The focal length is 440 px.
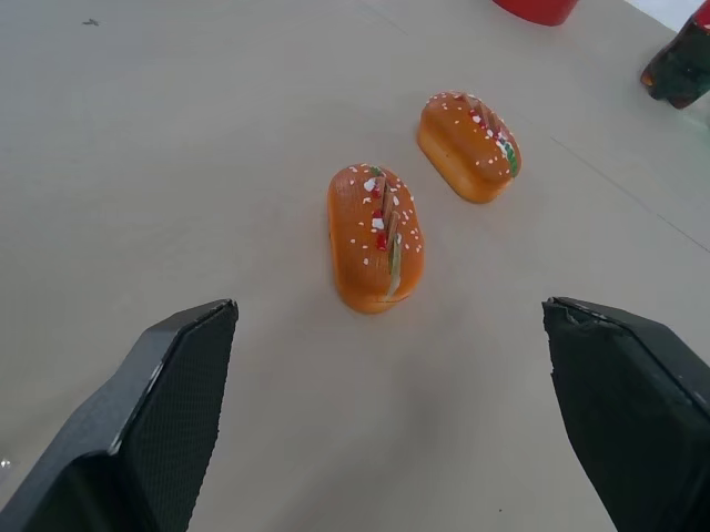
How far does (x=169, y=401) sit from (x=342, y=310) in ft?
0.479

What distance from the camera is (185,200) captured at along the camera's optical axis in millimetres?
219

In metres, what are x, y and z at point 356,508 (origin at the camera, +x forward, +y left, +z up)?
(0.145, -0.002, -0.081)

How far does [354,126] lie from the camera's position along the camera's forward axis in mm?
292

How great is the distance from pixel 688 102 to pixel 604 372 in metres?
0.496

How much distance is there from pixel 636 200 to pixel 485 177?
158 mm

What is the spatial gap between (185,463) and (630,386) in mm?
71

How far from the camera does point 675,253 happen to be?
311 mm

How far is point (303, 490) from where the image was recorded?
14.1cm

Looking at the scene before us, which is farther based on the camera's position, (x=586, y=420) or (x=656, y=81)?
(x=656, y=81)

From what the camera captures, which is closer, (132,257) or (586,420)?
(586,420)

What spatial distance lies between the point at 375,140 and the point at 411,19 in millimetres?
191

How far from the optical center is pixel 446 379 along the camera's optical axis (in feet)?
0.643

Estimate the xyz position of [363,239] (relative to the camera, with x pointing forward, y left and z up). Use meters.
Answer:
(0.200, -0.006, 0.012)

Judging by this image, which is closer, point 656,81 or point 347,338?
point 347,338

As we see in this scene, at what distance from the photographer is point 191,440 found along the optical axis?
0.238 feet

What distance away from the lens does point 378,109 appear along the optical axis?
311 millimetres

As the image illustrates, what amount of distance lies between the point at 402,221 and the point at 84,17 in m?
0.248

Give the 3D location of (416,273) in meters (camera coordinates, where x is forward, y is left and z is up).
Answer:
(0.205, -0.031, -0.003)

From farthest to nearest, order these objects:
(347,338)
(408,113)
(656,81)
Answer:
(656,81) > (408,113) > (347,338)

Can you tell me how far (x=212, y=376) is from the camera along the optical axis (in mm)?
85

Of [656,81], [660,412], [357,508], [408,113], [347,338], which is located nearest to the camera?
[660,412]

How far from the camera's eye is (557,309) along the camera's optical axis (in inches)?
3.68
